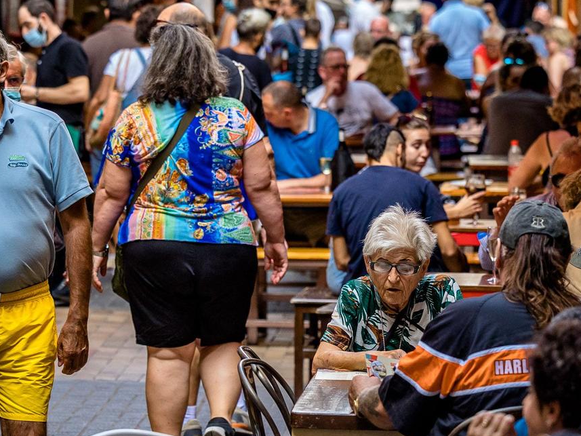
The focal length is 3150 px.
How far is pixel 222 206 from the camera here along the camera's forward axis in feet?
45.2

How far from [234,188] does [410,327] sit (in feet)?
7.57

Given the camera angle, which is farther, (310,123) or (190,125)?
(310,123)

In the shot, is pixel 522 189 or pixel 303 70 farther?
pixel 303 70

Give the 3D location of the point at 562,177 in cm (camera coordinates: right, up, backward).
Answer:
(145, 21, -1685)

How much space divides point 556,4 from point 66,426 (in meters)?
43.2

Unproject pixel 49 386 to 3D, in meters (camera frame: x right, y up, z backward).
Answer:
(-0.87, -0.61, -11.36)

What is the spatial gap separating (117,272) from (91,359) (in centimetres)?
505

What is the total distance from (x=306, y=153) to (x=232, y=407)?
6.10m

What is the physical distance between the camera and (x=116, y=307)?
23460 mm

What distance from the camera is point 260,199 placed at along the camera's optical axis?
1393 cm

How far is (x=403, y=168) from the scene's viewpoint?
16.0 meters

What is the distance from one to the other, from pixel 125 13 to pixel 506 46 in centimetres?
630

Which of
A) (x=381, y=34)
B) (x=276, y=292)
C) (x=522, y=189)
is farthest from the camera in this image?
(x=381, y=34)

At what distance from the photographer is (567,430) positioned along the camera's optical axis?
267 inches

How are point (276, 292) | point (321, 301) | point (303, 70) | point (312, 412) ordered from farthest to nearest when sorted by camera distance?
point (303, 70), point (276, 292), point (321, 301), point (312, 412)

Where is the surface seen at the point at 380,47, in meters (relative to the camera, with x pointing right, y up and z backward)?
(0.88, 1.67, -30.80)

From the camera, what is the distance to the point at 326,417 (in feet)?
32.6

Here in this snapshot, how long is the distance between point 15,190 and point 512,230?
2680mm

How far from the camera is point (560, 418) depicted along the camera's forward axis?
22.3 ft

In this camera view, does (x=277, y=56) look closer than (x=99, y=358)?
No

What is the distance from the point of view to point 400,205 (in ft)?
48.6

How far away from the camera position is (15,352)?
11.1m
